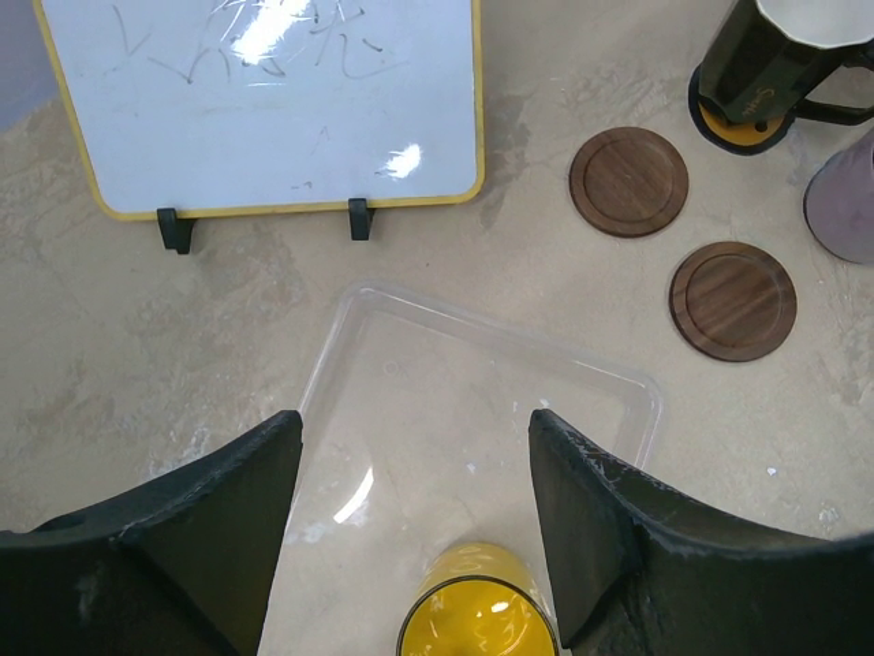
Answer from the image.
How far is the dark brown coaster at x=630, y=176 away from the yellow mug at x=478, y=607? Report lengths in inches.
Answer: Roughly 13 in.
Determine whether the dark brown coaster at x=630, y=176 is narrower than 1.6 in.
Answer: No.
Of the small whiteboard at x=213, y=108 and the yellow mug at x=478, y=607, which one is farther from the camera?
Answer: That would be the small whiteboard.
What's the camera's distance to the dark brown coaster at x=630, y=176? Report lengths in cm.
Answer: Estimated at 41 cm.
